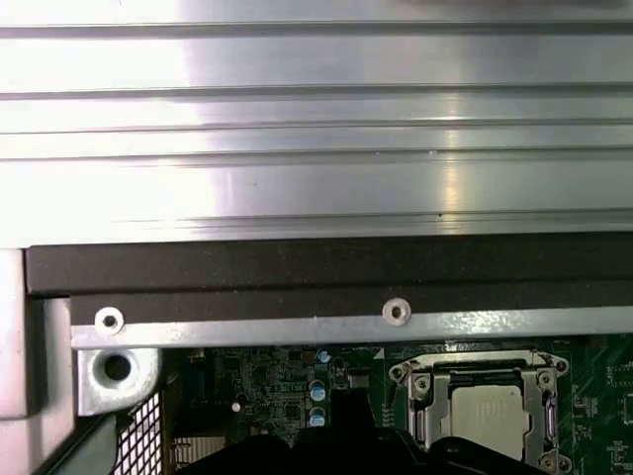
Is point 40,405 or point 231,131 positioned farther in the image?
point 231,131

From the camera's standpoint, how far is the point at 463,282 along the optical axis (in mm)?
69

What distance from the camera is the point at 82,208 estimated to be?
0.240 meters

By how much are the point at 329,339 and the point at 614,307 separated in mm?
52

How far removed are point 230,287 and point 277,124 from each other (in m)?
0.191

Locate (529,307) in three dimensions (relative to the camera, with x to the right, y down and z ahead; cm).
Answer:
(3.8, 1.1, 6.9)

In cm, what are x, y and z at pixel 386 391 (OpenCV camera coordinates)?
(3.9, 8.2, 21.7)

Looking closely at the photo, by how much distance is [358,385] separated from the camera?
0.211m

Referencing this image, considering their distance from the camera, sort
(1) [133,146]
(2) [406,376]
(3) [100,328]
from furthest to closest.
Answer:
(1) [133,146], (2) [406,376], (3) [100,328]

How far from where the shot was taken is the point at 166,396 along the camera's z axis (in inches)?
7.22

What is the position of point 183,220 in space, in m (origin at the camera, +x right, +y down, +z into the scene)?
(-0.082, -0.014, 0.243)

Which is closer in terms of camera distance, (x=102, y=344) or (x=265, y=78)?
(x=102, y=344)

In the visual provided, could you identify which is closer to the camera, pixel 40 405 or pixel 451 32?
pixel 40 405

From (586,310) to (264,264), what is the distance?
0.058 m

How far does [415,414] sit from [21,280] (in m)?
0.200

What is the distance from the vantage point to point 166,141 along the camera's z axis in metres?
0.239

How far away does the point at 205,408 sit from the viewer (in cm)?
21.0

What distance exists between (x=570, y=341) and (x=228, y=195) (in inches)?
8.56

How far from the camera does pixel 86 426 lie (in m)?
0.077

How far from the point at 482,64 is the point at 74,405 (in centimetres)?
26.8

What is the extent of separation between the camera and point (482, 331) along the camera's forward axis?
0.070m

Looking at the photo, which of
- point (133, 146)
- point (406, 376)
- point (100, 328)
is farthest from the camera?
point (133, 146)

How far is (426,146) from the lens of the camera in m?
0.244
